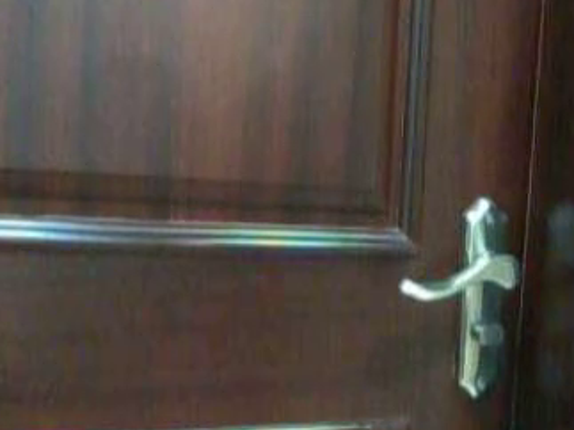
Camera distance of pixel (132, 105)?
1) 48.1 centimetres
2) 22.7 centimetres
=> 1)
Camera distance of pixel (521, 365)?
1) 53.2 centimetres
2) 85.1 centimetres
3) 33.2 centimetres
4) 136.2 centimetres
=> 1)
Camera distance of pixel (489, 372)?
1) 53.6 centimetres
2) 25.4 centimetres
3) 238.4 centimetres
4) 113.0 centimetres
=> 1)
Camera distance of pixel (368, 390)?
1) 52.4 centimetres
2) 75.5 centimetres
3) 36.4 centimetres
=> 1)
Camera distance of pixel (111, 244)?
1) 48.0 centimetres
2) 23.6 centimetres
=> 1)
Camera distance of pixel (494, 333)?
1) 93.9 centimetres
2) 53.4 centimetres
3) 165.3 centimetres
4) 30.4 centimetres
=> 2)
